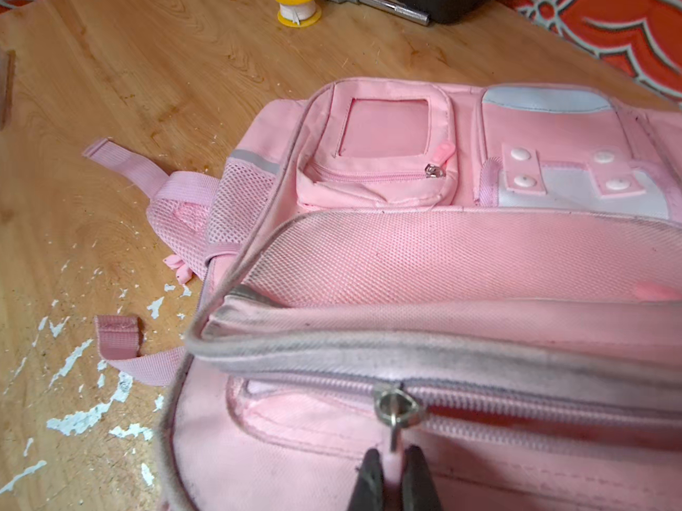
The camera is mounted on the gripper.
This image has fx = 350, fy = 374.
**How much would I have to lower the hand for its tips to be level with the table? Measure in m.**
0.156

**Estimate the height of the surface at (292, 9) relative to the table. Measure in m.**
0.018

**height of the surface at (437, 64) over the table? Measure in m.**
0.000

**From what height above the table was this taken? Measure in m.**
0.263

